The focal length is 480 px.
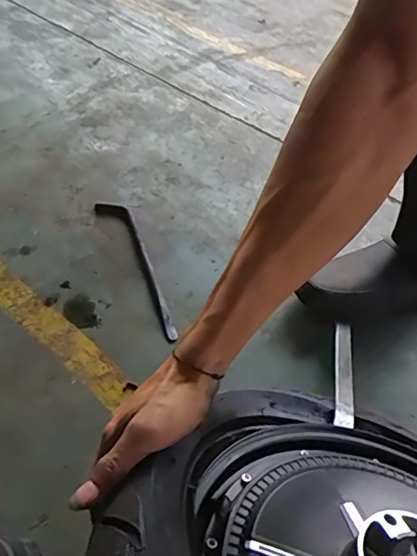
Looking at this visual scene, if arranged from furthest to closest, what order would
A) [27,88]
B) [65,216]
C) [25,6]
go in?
[25,6] → [27,88] → [65,216]

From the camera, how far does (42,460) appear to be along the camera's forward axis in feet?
1.659

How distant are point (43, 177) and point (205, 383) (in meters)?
0.573

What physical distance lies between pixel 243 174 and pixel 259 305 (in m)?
0.559

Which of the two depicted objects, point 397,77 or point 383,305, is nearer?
point 397,77

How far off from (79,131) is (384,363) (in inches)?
26.47

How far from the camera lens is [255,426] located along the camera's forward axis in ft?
1.411

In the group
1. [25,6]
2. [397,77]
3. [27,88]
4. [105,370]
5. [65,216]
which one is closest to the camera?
[397,77]

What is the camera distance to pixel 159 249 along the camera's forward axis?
0.721m

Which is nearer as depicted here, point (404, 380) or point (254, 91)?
point (404, 380)

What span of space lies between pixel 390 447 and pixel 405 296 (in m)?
0.242

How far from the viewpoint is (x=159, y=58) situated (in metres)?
1.134

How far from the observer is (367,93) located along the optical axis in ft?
0.975

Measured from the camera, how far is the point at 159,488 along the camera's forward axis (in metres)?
0.315

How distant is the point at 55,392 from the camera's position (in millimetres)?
565

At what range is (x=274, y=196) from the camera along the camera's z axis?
32.9cm

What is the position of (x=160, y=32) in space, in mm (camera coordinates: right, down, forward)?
(-125, -636, 1239)

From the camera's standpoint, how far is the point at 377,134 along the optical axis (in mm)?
307

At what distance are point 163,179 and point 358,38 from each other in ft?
1.908

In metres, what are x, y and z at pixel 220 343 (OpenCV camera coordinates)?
(0.009, 0.048, 0.354)

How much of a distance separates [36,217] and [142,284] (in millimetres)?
216

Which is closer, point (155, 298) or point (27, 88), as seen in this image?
point (155, 298)

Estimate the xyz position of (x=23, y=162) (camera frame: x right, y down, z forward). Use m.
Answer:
(-0.319, -0.200, 0.818)
